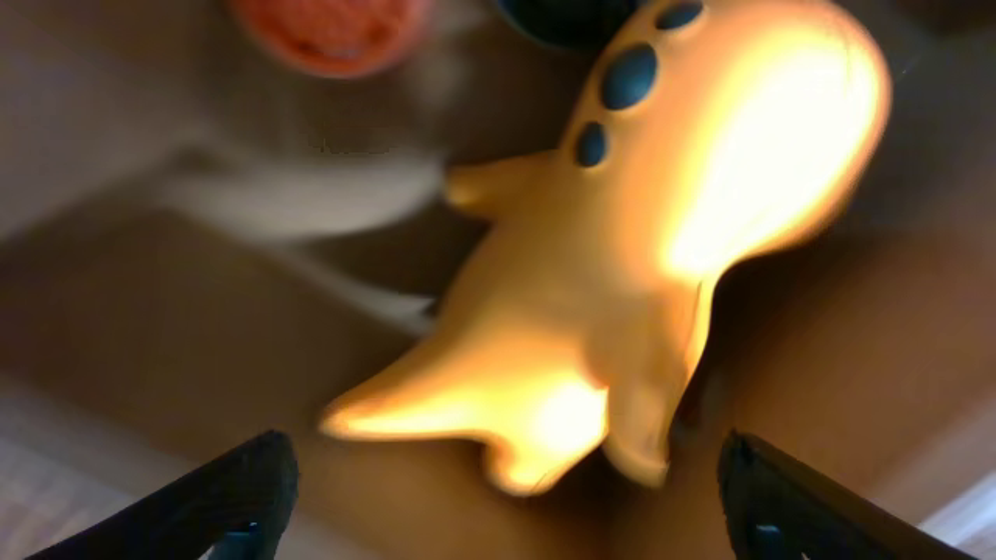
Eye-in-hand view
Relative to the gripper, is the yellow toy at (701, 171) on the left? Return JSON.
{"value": false}

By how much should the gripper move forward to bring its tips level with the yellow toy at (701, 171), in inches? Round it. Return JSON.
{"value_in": 1}

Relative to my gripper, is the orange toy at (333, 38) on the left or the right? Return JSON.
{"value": "left"}

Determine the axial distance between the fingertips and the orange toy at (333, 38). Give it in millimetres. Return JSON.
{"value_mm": 74}

